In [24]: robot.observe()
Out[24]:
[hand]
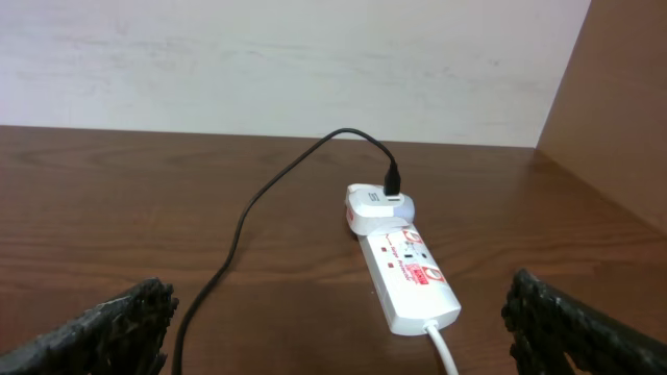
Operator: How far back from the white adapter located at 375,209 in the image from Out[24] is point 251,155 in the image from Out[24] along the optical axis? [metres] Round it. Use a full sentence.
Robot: The front-to-back separation from the white adapter located at 375,209 in the image from Out[24] back to point 251,155 in the image from Out[24] is 0.20 metres.
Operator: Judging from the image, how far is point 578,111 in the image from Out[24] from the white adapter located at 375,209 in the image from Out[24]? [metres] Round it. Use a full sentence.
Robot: From point 578,111 in the image from Out[24] to the white adapter located at 375,209 in the image from Out[24] it is 0.49 metres.
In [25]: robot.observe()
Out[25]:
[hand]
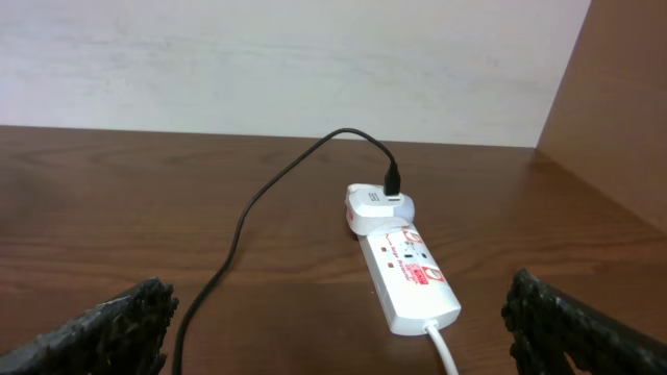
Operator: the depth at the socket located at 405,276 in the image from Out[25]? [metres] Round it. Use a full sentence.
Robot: The socket located at 405,276 in the image from Out[25] lies at roughly 0.30 metres from the camera.
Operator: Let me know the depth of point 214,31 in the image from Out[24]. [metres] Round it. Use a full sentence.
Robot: Along the camera's viewing axis, point 214,31 in the image from Out[24] is 0.52 metres out.
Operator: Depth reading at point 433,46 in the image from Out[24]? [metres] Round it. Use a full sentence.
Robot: The estimated depth of point 433,46 in the image from Out[24] from the camera is 0.58 metres.
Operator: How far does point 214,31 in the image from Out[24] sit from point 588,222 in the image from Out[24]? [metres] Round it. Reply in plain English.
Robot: Straight-line distance, point 588,222 in the image from Out[24] to point 214,31 in the image from Out[24]: 0.61 metres.
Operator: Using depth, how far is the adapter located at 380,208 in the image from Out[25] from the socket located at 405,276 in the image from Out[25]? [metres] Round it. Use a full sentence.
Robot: The distance separating the adapter located at 380,208 in the image from Out[25] and the socket located at 405,276 in the image from Out[25] is roughly 0.07 metres.
